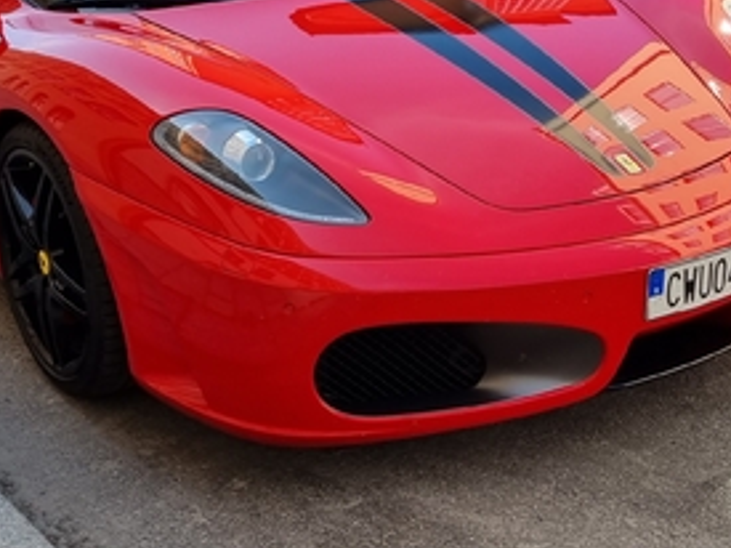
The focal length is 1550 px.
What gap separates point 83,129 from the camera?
3408mm

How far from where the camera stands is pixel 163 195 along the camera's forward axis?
320cm

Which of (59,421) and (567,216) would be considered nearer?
(567,216)

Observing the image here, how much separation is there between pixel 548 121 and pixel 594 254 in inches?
15.2

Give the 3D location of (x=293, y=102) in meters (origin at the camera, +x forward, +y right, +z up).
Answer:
(3.30, -0.15, 0.37)

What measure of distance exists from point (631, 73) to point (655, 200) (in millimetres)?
499

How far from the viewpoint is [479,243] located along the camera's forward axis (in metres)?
3.05

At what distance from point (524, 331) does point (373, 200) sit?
1.31ft

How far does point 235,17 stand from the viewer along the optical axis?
368 centimetres

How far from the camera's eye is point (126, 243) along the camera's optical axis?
10.8 feet

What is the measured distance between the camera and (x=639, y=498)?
3266 millimetres

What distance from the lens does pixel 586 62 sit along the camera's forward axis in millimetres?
3577

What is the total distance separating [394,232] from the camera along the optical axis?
3048mm

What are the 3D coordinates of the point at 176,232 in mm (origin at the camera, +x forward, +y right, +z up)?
(3167, -388, 85)

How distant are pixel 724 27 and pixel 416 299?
1.38 m

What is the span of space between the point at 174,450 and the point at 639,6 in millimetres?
1616

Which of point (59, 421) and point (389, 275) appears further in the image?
point (59, 421)

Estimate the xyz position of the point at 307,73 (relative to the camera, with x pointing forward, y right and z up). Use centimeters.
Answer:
(341, -13, 44)

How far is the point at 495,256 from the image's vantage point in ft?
9.99

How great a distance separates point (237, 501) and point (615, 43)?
4.61 ft
